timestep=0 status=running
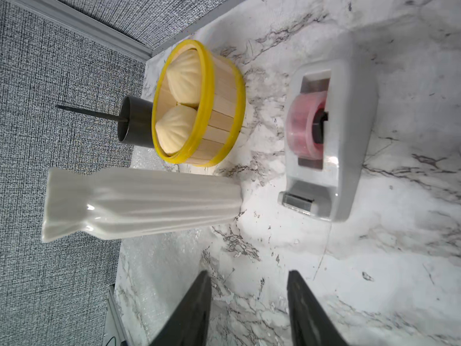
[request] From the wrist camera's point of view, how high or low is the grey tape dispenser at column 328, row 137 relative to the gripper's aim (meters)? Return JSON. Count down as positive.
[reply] {"down_m": -0.045}
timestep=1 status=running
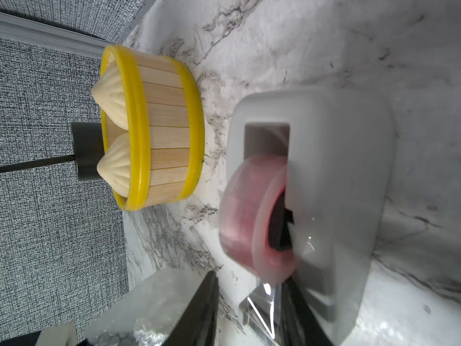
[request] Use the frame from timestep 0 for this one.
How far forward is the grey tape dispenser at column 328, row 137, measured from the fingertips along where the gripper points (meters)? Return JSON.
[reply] {"value_m": 0.076}
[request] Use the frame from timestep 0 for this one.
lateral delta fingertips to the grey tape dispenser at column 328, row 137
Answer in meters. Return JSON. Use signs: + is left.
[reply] {"left_m": -0.056}
